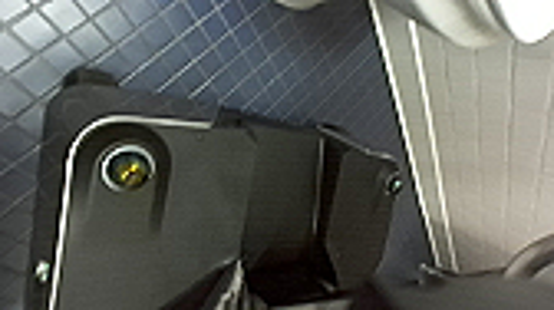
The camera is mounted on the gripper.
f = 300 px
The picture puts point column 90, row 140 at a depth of 296 mm.
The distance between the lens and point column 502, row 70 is 651 mm.
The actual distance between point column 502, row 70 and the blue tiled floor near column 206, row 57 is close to 653 mm.
